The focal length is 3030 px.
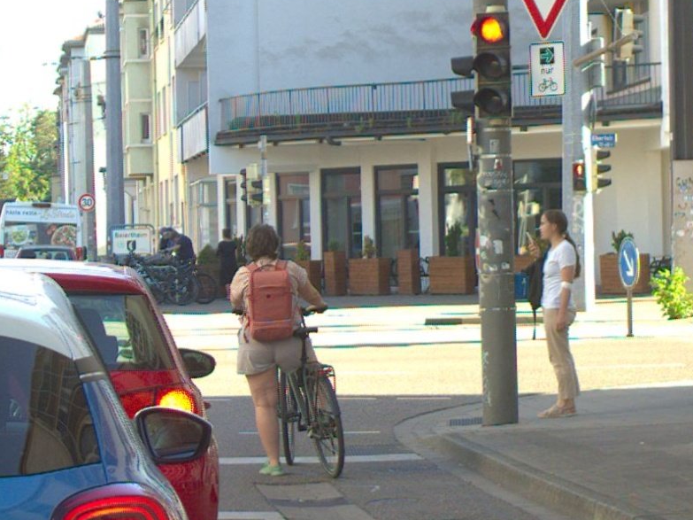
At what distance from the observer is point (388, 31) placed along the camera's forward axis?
74181mm

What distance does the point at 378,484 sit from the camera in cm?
1988

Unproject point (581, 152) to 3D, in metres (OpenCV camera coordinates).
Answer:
(5.27, -2.38, 68.54)

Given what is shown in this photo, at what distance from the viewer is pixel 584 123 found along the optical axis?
65.1 metres

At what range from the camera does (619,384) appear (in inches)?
1178

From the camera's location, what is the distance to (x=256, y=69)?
74.1 metres

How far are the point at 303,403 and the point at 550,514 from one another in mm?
3670

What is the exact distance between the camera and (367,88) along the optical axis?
74.1 meters

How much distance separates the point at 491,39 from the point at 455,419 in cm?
4948

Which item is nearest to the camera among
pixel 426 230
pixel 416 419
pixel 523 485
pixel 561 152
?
pixel 523 485

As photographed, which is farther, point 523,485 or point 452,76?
point 452,76

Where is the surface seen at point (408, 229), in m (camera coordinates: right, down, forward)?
(1.47, -0.71, 72.35)

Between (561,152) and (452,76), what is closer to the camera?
(561,152)

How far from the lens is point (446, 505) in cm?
1800

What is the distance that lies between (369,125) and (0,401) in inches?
2483

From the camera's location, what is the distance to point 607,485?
56.8ft

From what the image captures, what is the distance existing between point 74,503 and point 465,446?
1628 cm

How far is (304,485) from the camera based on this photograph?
65.1 ft

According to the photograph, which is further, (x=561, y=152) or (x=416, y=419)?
(x=561, y=152)

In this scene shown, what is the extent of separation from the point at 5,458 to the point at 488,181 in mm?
64756

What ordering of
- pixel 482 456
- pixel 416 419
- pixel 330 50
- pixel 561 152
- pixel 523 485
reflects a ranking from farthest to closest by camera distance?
pixel 330 50 → pixel 561 152 → pixel 416 419 → pixel 482 456 → pixel 523 485

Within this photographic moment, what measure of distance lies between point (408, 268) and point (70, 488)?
61.8 meters

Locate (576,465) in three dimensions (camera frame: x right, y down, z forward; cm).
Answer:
(142, 126, 1879)
